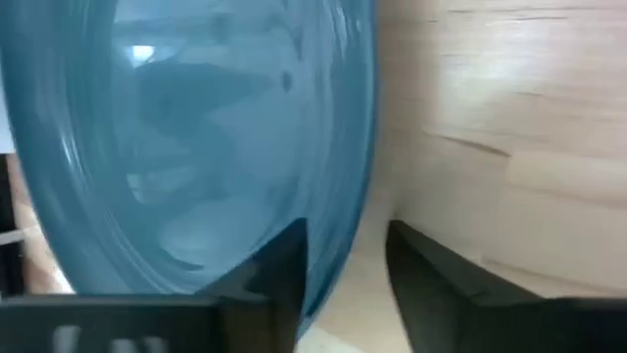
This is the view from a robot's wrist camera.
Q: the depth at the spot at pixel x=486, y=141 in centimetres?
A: About 9.1 centimeters
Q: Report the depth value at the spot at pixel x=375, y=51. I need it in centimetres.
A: About 9.9 centimeters
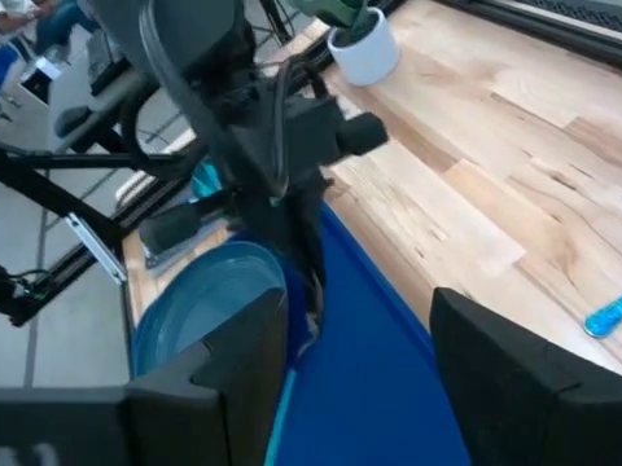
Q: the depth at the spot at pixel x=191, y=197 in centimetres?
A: About 78.0 centimeters
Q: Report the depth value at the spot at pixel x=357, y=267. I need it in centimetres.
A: About 51.2 centimeters
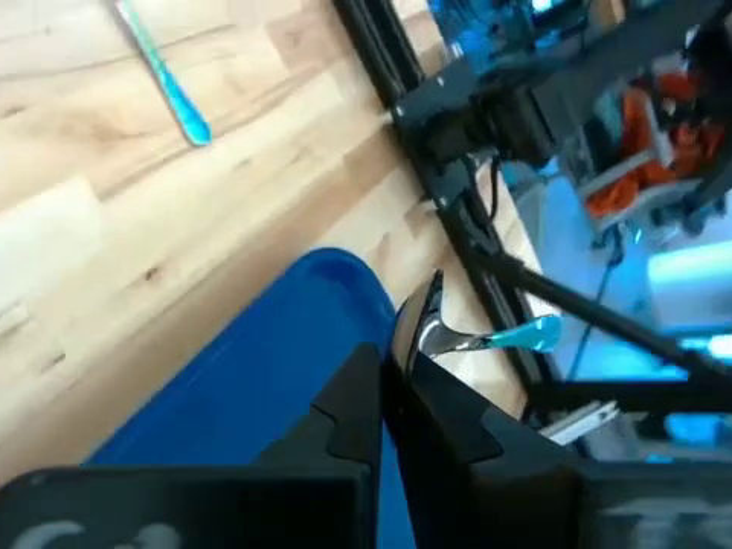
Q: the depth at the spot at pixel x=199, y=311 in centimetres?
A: About 33.4 centimeters
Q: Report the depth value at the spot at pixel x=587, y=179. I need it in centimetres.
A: About 214.7 centimeters
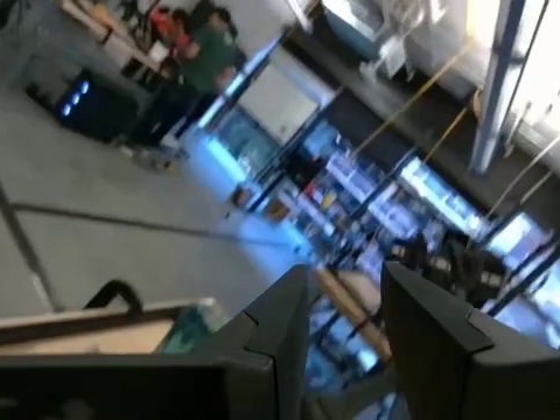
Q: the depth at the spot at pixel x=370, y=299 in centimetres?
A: About 233.8 centimeters
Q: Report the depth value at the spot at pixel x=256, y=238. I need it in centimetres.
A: About 430.3 centimeters
